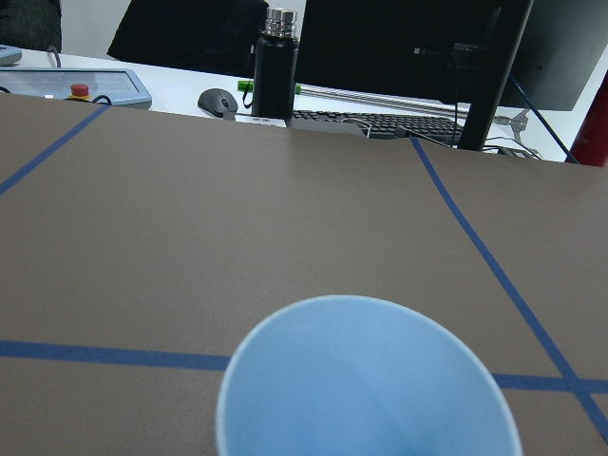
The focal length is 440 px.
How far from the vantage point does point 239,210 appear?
37.0cm

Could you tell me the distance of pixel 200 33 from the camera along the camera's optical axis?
4.470ft

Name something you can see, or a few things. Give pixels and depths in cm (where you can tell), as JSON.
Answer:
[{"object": "black bottle", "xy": [275, 61], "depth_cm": 66.7}, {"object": "cup", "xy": [370, 380]}]

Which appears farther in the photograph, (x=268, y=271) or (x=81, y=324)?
(x=268, y=271)

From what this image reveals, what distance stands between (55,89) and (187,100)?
9.67 inches

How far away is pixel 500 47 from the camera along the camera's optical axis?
60.5cm

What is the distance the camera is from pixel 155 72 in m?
1.078

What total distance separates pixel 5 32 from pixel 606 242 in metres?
1.450

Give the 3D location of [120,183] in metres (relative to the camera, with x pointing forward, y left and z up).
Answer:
(0.382, 0.160, 0.037)

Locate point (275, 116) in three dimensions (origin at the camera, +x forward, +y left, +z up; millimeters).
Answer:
(708, 46, 178)

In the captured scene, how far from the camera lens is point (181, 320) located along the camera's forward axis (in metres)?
0.255

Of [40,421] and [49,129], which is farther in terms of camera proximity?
[49,129]

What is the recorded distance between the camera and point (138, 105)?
815 mm

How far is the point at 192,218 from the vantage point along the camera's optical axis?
1.145 ft

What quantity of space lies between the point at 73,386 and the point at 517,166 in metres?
0.537

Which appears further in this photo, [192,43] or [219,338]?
[192,43]

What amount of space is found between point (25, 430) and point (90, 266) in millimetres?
116

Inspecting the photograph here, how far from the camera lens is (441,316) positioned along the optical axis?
29.0 centimetres
